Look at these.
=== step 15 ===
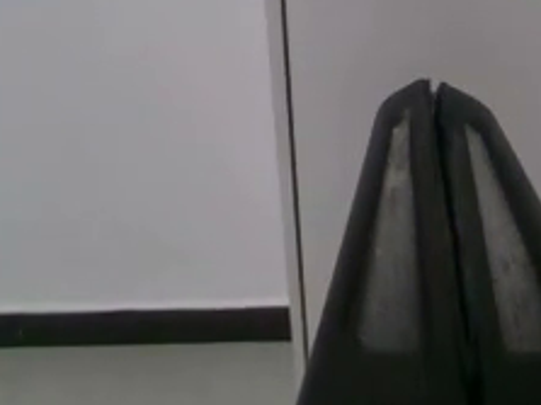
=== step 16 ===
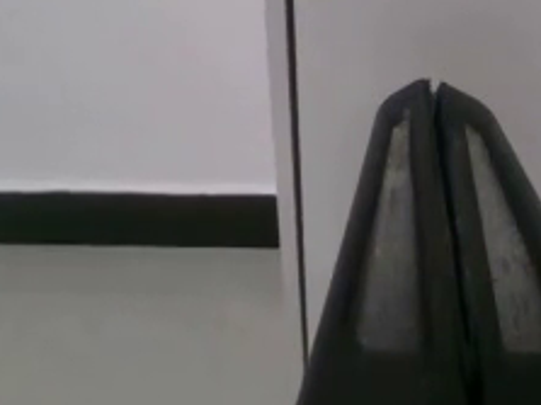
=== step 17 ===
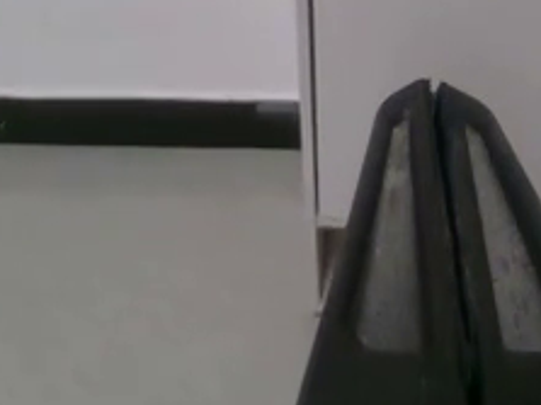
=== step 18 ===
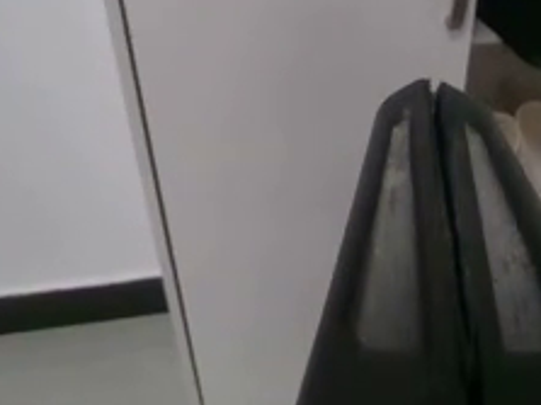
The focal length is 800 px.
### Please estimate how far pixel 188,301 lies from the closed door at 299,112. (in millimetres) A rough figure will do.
Looks like 206 millimeters.

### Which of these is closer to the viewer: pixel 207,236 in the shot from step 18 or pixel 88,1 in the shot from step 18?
Pixel 207,236 in the shot from step 18 is nearer.

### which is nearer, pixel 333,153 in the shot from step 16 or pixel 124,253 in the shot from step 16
Pixel 333,153 in the shot from step 16 is closer to the camera.

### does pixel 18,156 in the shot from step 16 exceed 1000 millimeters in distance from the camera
No.

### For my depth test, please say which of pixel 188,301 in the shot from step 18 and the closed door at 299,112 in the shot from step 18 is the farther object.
I'd go with pixel 188,301 in the shot from step 18.

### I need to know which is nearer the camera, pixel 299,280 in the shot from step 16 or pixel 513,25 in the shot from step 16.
It looks like pixel 513,25 in the shot from step 16 is nearer.

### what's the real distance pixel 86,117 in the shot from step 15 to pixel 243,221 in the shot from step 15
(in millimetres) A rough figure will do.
The distance is about 212 millimeters.

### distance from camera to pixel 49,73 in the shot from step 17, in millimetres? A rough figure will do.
905 millimeters.

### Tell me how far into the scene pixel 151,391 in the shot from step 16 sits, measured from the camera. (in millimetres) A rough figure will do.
About 690 millimeters.

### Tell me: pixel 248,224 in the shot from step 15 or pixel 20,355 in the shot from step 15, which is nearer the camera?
Pixel 248,224 in the shot from step 15 is nearer the lens.

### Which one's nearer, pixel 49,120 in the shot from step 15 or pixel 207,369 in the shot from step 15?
Pixel 49,120 in the shot from step 15 is closer.

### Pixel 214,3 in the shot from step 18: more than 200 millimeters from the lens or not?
Yes.

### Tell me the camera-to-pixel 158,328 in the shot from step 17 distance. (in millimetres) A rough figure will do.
Approximately 789 millimeters.

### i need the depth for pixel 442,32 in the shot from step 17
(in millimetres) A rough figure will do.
534 millimeters or so.

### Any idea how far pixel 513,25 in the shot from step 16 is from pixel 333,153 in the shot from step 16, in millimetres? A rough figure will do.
Best guess: 99 millimeters.

